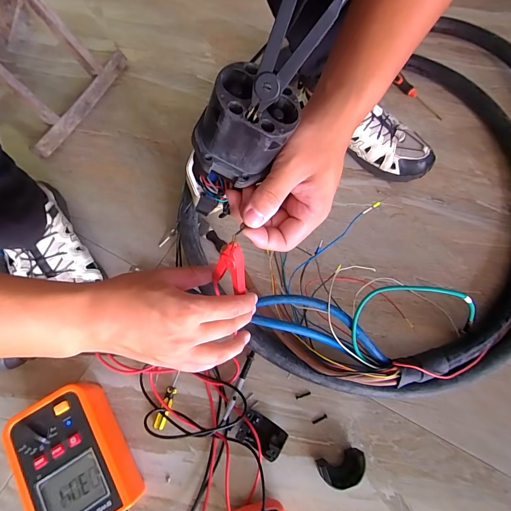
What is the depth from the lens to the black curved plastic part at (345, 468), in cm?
40.6
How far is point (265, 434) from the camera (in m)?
0.402
